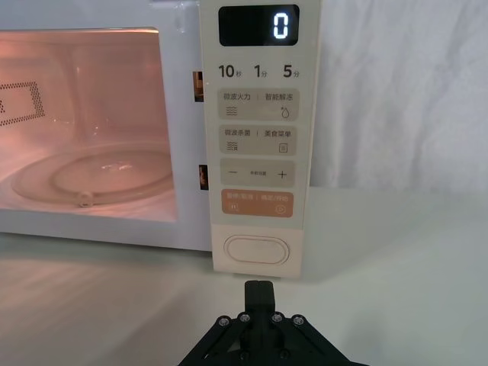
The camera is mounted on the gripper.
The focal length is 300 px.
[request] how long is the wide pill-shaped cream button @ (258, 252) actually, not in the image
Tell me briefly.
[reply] It's 5.8 cm long.
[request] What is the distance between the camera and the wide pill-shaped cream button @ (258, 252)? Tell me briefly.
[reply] Somewhere near 26.6 cm.
